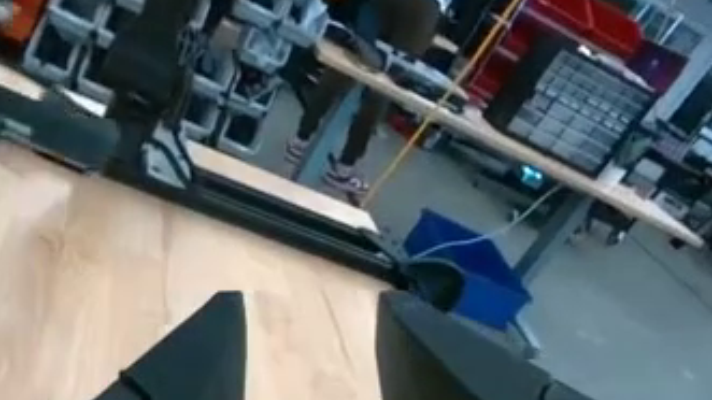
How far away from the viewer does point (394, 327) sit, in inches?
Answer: 3.8 in.
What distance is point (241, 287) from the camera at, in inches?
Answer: 25.8 in.
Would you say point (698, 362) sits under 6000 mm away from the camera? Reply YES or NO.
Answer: YES.
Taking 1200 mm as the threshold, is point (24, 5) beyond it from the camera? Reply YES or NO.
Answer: YES.
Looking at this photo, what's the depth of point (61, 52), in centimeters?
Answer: 210.3 cm.
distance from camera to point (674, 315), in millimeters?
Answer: 4818 mm.
